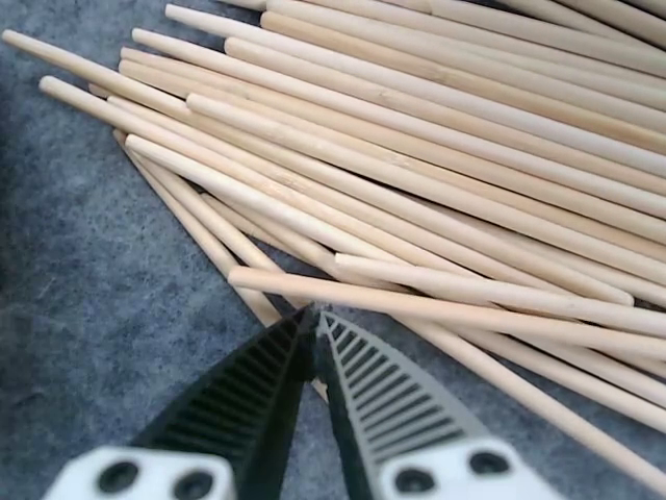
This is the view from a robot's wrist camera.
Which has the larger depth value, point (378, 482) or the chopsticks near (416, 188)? the chopsticks near (416, 188)
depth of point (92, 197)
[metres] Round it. 0.14 metres
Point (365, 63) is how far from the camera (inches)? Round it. 5 inches
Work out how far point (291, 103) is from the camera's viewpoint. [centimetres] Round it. 13 centimetres
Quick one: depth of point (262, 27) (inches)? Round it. 5 inches
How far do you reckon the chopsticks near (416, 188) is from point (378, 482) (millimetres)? 79 millimetres
